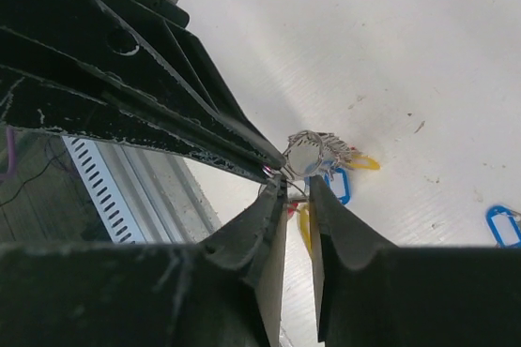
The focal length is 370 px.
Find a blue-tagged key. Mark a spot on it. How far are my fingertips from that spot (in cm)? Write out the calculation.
Where the fingertips would meet: pixel (298, 181), depth: about 14.9 cm
Blue-tagged key: pixel (505, 230), depth: about 33.7 cm
Ahead = object depth - fingertip depth = 33.7 - 14.9 = 18.8 cm
Right of the fingertips: about 19.1 cm
Down from the fingertips: about 6.8 cm
Straight-line distance = sqrt(ahead^2 + right^2 + down^2) = sqrt(18.8^2 + 19.1^2 + 6.8^2) = 27.6 cm
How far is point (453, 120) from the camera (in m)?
0.363
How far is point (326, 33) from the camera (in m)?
0.405
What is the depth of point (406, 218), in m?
0.360
